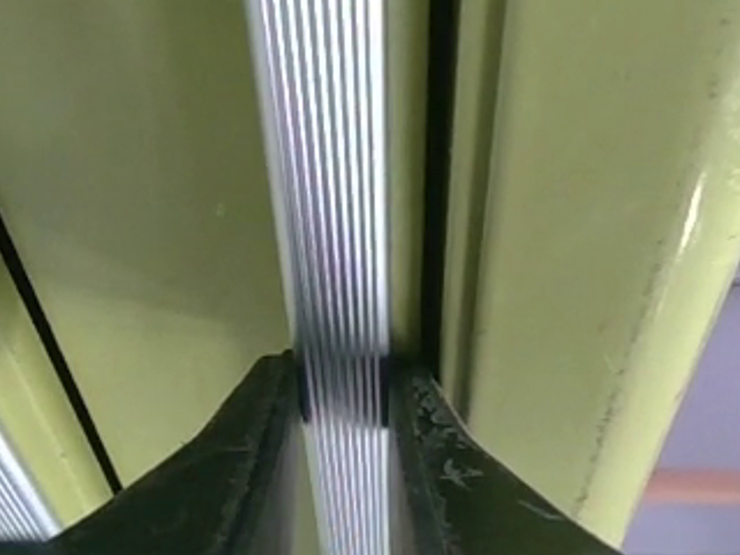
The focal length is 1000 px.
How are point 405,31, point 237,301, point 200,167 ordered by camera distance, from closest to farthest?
1. point 405,31
2. point 200,167
3. point 237,301

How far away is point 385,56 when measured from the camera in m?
0.095

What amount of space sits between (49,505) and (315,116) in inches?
4.22

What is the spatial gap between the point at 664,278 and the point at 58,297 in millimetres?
84

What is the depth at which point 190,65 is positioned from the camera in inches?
4.31

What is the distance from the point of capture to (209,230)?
0.131 m

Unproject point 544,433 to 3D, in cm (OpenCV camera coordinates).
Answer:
(2.4, 2.1, 13.8)

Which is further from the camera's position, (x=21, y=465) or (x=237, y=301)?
(x=21, y=465)

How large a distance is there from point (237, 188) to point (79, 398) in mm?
65

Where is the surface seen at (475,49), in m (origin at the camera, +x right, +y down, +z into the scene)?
(0.010, -0.021, 0.093)

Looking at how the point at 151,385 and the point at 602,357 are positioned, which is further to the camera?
the point at 151,385

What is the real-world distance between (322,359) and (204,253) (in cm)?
2.2

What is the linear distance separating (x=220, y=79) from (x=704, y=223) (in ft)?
0.181

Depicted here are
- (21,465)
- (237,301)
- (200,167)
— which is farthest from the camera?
(21,465)

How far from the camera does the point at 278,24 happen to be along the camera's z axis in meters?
0.092

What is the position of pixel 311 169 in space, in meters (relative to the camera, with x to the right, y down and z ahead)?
(-0.006, -0.012, 0.107)

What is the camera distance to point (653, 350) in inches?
4.87

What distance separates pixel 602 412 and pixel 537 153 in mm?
48

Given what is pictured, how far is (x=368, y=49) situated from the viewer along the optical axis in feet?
0.309

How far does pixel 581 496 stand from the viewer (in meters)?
0.150

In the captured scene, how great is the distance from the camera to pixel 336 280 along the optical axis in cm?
12.1

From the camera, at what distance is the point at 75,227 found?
0.132 meters
